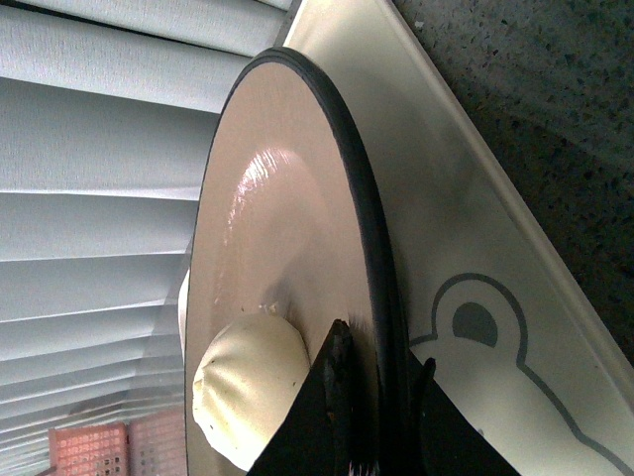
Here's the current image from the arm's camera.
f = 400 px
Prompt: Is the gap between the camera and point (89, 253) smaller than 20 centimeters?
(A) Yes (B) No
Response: (B) No

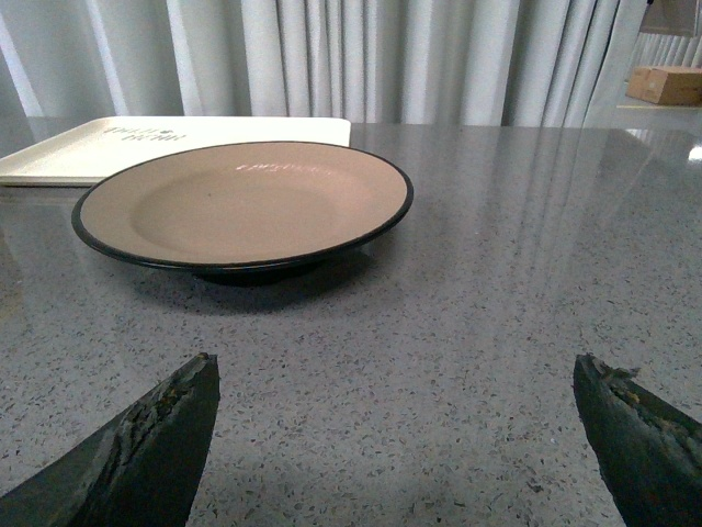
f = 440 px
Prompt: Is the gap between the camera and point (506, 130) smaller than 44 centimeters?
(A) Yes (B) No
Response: (B) No

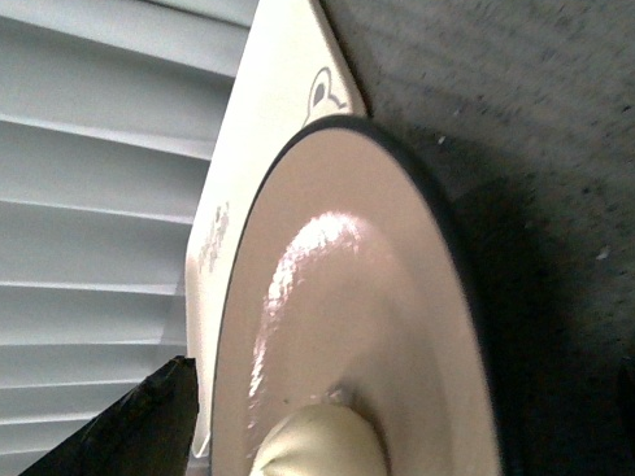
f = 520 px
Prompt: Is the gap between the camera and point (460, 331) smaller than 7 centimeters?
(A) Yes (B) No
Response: (B) No

